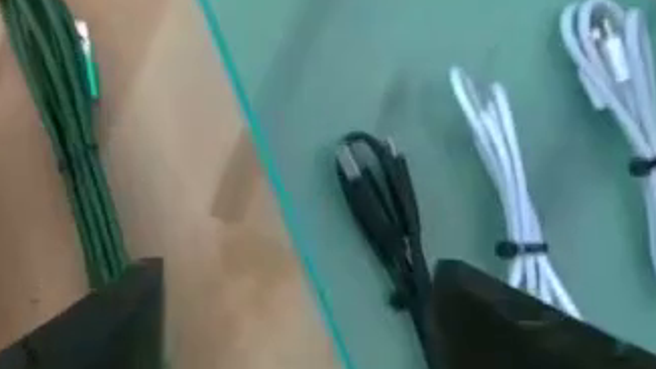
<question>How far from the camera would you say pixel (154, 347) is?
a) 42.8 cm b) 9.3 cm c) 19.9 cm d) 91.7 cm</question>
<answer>b)</answer>
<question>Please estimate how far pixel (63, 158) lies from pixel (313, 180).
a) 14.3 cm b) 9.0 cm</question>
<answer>b)</answer>
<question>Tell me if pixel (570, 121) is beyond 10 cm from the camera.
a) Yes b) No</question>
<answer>a)</answer>
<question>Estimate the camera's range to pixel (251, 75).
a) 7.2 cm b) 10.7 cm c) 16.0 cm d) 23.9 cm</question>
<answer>d)</answer>
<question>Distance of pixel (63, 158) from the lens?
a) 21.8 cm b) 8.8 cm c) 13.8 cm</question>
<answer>a)</answer>
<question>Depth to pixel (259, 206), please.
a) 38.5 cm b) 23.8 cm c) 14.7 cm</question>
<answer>b)</answer>
